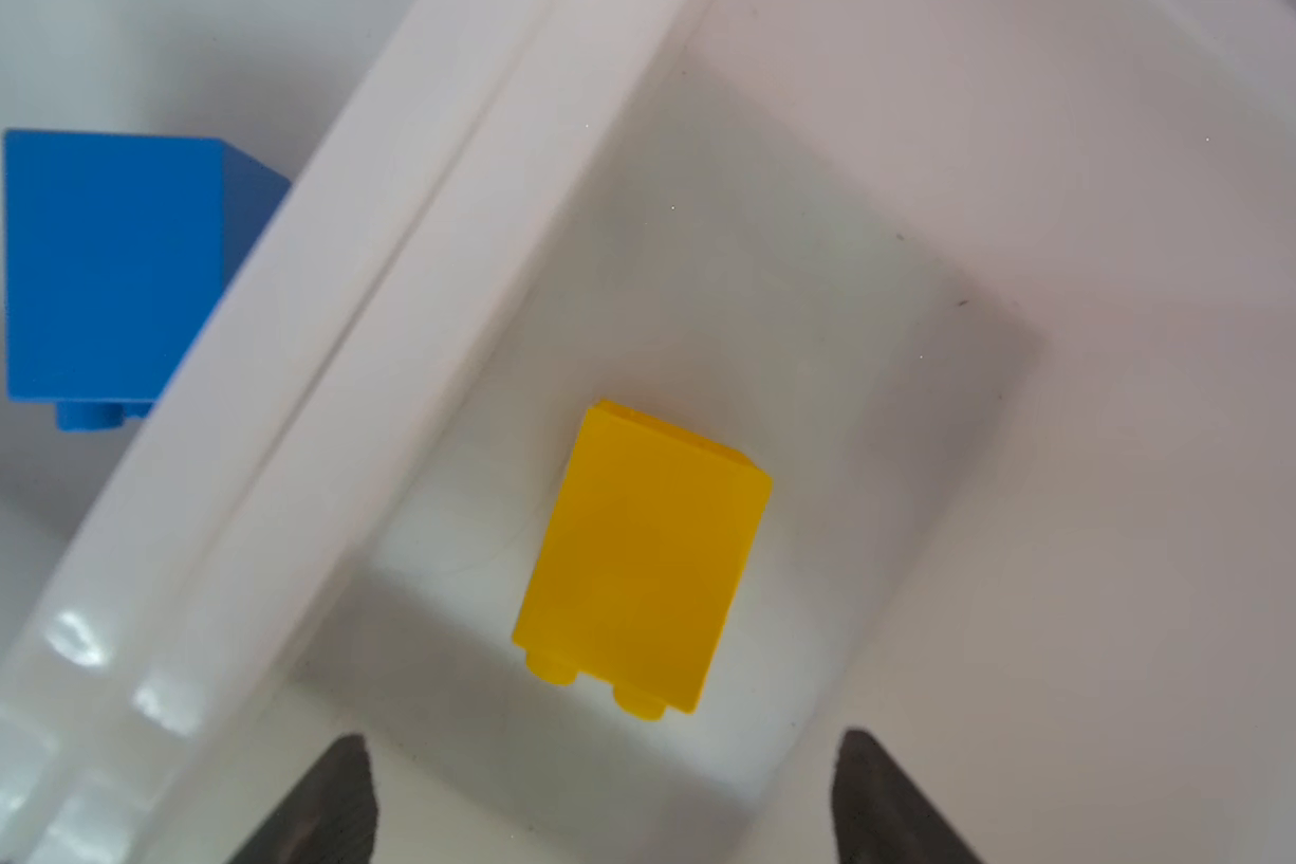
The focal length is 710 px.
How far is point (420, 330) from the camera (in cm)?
6.8
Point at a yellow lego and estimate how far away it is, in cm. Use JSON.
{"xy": [659, 500], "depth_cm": 11.5}
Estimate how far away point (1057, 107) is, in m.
0.093
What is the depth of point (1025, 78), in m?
0.092
